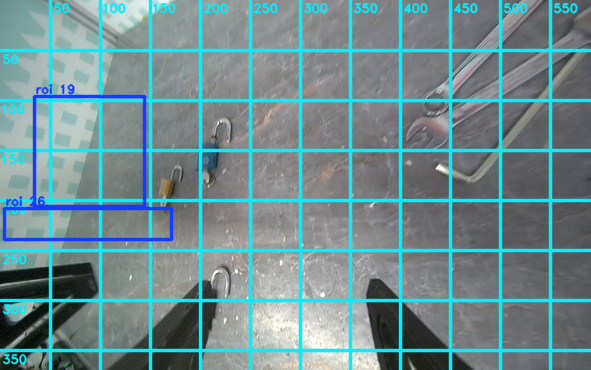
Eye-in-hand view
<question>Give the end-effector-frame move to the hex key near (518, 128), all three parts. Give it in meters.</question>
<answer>right: 0.173 metres, up: 0.048 metres, forward: 0.090 metres</answer>
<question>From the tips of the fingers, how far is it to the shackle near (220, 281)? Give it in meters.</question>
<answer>approximately 0.204 metres</answer>
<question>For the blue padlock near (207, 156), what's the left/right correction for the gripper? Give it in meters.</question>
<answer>left: 0.117 metres</answer>
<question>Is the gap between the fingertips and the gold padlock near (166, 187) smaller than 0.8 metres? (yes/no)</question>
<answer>yes</answer>
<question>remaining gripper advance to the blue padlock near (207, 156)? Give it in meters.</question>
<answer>approximately 0.220 metres</answer>
